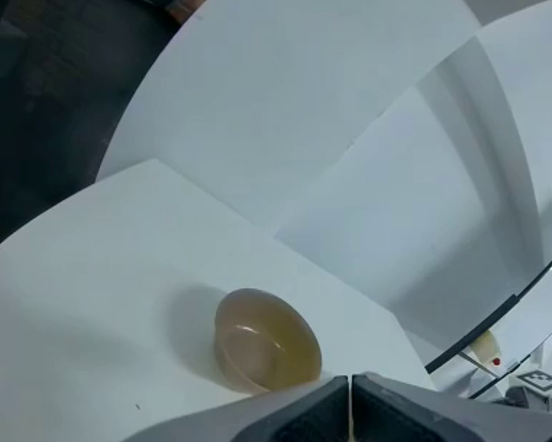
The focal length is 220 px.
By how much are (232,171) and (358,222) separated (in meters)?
0.426

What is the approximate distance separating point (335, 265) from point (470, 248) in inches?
24.55

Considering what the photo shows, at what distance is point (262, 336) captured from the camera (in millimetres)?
216

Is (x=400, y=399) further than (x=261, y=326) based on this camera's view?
No

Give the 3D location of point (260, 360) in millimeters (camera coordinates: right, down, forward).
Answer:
(-23, 137, 197)

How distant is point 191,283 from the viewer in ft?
0.808

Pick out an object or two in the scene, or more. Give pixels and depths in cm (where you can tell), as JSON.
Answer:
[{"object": "bowl", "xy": [268, 338], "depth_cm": 21.8}, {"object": "black office chair", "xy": [38, 77]}]

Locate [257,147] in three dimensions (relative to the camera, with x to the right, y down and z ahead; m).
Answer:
(-0.039, -0.142, 0.440)

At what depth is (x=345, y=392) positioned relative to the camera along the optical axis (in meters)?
0.079

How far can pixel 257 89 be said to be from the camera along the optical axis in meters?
0.404

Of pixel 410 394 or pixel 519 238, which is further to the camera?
pixel 519 238

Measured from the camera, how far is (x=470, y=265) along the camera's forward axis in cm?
72.8

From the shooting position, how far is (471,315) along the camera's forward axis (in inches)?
33.49

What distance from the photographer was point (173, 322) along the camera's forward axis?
0.192 m

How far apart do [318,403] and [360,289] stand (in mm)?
801

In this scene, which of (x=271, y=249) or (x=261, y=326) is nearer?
(x=261, y=326)

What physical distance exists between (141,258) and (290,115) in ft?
1.123

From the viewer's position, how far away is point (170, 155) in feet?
1.475
